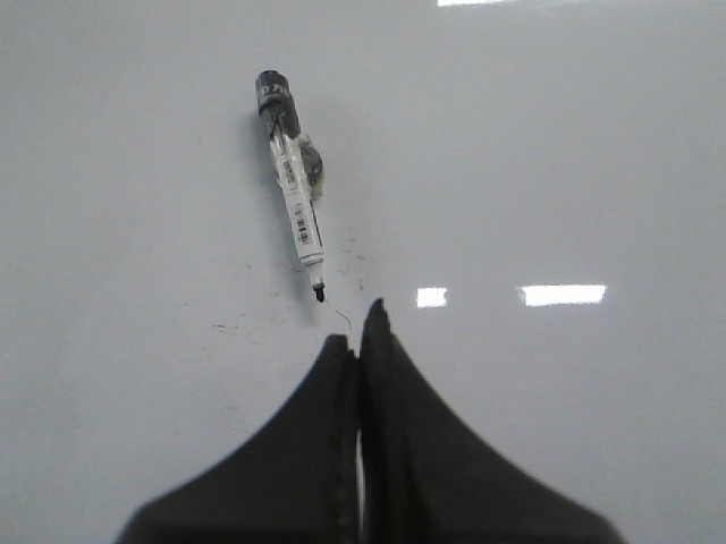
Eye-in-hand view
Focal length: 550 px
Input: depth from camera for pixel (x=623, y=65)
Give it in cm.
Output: Maybe 35.1 cm.
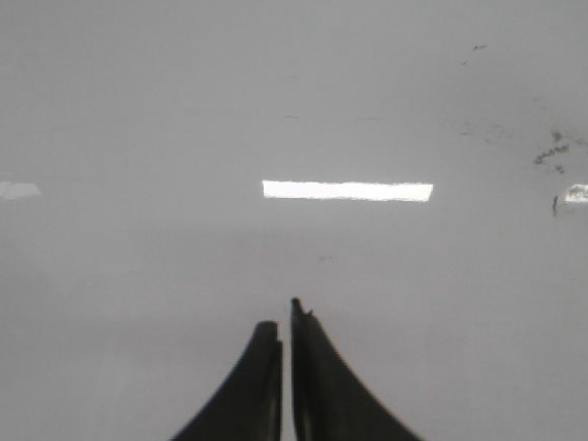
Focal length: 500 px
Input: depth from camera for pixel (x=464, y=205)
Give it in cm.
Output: Maybe 35.2 cm.
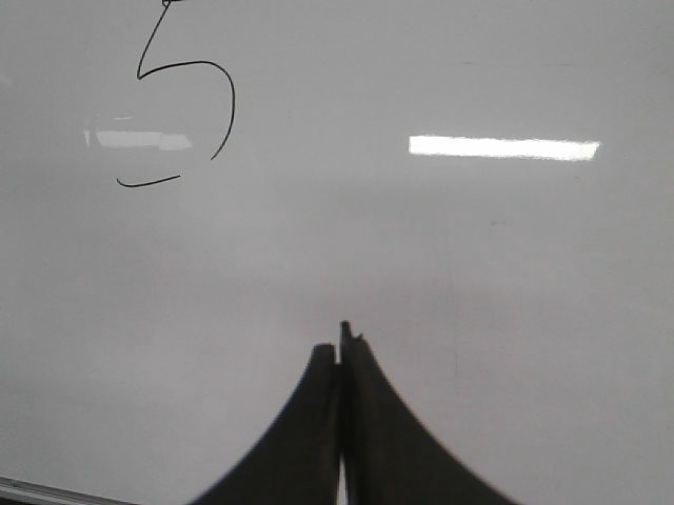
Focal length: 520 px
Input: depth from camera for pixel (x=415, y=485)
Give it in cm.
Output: Maybe 6.4 cm.
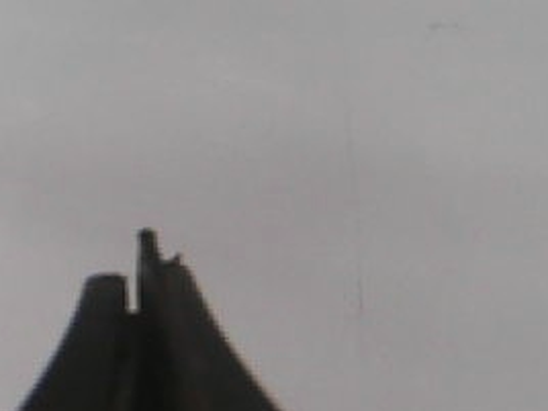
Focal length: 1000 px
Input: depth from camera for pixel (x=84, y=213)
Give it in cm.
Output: Maybe 35.5 cm.
